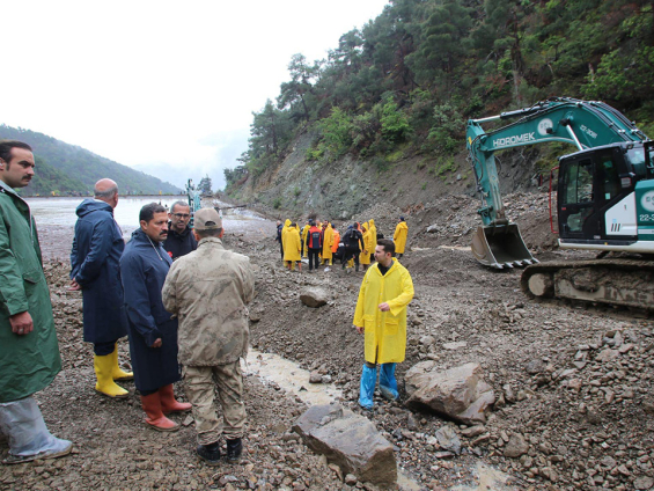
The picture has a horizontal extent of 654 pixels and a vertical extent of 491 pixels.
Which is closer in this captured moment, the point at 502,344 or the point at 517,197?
the point at 502,344

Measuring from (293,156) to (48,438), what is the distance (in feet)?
134

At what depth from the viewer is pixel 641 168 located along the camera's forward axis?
577 cm

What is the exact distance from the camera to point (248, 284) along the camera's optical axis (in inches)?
116

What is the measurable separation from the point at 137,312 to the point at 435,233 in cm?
1364

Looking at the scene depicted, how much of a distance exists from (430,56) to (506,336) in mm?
21370

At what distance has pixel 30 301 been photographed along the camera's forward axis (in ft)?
8.47

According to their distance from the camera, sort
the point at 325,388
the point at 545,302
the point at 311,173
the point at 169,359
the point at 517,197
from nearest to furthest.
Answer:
1. the point at 169,359
2. the point at 325,388
3. the point at 545,302
4. the point at 517,197
5. the point at 311,173

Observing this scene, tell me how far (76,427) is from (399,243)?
10.5 m

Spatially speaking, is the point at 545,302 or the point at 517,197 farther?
the point at 517,197

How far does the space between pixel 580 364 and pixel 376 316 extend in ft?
7.57

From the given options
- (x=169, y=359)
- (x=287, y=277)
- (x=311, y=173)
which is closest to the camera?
(x=169, y=359)

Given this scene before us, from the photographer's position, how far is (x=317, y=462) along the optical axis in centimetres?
308

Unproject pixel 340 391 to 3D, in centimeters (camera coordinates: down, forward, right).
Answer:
(181, 493, 18)

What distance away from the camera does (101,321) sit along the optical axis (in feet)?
11.9

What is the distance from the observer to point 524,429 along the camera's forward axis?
3.77 meters

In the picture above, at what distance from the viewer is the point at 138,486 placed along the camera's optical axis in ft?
8.29

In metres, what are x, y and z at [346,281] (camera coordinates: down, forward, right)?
(0.91, 10.00, 0.51)

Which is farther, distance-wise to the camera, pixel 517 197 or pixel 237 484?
pixel 517 197

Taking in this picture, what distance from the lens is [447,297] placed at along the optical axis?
759 centimetres

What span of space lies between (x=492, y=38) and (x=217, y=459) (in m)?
23.7

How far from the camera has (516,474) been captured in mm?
3401

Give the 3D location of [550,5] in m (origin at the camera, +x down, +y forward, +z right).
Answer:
(-12.02, 19.52, 11.19)
